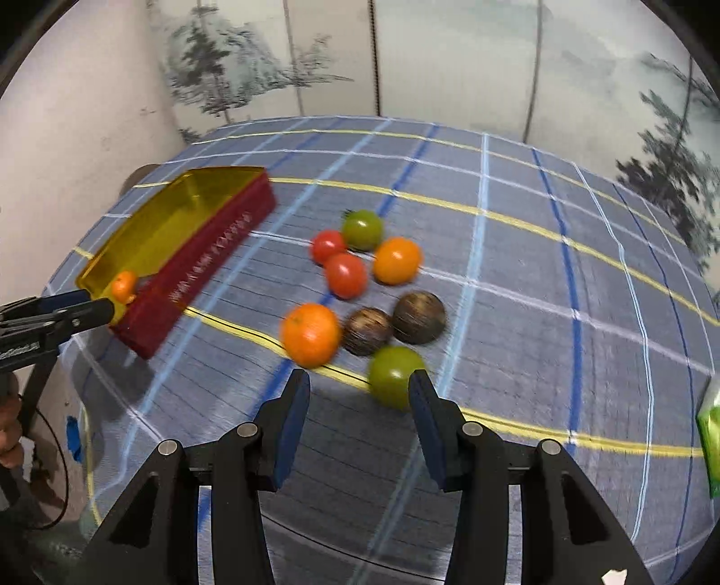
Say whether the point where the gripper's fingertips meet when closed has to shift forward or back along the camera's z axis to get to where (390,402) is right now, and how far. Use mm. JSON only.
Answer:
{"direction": "forward", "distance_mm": 19}

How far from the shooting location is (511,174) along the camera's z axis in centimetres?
33.5

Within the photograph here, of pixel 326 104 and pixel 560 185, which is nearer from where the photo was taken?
pixel 560 185

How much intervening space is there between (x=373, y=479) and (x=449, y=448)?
9.4 cm

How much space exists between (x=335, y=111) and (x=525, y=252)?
1.018 metres

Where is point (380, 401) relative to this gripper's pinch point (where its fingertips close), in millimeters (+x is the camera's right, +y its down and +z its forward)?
(12, 19, 23)

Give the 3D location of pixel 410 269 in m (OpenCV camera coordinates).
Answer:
(0.040, -0.027, 0.205)

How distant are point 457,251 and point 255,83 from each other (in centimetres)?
138.3

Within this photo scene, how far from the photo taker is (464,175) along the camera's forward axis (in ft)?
1.084

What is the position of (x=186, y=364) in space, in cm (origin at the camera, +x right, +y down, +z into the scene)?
(-13.7, 4.7, 18.8)

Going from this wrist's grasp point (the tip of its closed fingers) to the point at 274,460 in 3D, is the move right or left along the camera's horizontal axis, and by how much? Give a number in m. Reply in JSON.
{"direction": "left", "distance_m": 0.024}

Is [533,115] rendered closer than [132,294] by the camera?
No

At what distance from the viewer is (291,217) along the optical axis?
0.290m

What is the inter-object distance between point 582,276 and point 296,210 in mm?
321

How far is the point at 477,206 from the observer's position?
0.928 feet

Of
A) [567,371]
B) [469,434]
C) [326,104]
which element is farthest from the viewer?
[326,104]

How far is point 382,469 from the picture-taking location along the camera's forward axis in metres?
0.141

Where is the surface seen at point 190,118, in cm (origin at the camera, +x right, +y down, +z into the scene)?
(-104.5, -117.1, 119.1)

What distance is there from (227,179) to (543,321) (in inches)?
15.40

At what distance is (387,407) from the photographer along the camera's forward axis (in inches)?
6.43

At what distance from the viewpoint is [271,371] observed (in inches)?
7.18

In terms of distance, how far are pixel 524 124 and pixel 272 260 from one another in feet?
2.833

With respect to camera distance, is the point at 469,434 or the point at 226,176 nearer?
the point at 469,434

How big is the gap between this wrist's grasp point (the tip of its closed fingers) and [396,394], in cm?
2.8

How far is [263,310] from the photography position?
214mm

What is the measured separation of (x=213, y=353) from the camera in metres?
0.193

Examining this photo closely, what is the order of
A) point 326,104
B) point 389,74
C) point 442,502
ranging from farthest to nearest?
point 326,104
point 389,74
point 442,502
